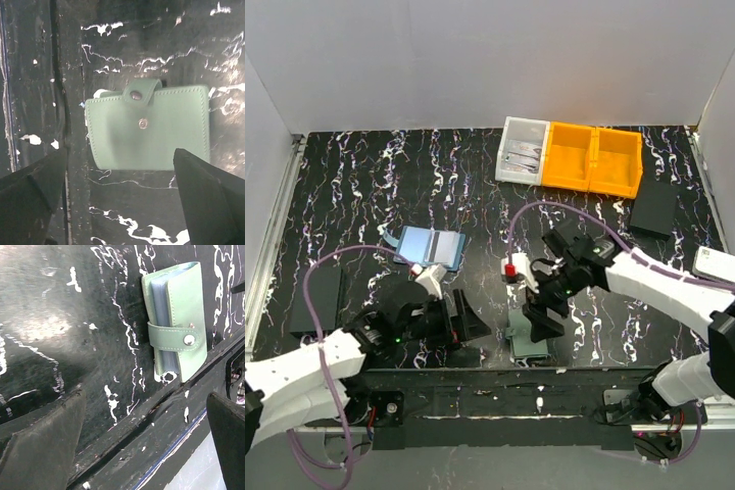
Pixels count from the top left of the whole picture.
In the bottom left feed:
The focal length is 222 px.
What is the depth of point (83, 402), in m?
0.147
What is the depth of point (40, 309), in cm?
13.8
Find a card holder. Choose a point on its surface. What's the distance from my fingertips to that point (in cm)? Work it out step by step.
Where the fingertips would meet: pixel (145, 396), depth ≈ 14.9 cm
Card holder: pixel (184, 311), depth ≈ 20.3 cm
Ahead = object depth - fingertip depth = 20.3 - 14.9 = 5.4 cm
Right of the fingertips ≈ 3.5 cm
Down from the fingertips ≈ -7.1 cm
Total distance = √(ahead² + right² + down²) = √(5.4² + 3.5² + (-7.1)²) = 9.6 cm
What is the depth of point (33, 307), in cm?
13.5
